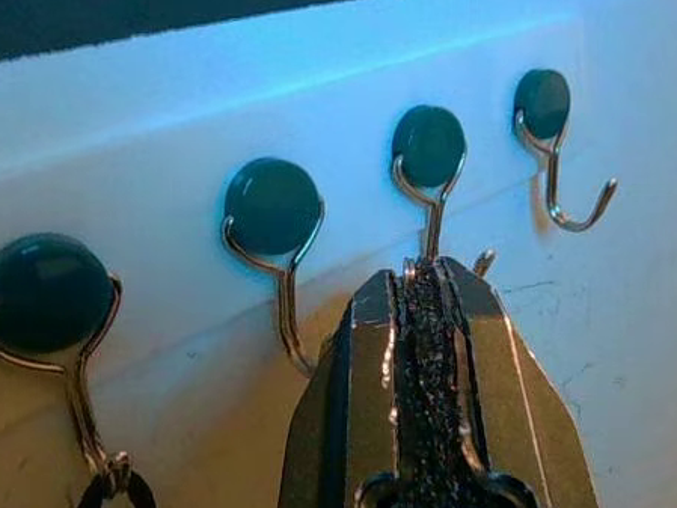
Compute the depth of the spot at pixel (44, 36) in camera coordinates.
About 83 millimetres.
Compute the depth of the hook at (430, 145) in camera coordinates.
About 124 millimetres.
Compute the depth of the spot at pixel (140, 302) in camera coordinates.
About 98 millimetres.
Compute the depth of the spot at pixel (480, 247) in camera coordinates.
About 144 millimetres.
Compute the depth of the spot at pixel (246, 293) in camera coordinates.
About 108 millimetres.
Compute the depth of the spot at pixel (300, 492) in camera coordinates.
About 69 millimetres.
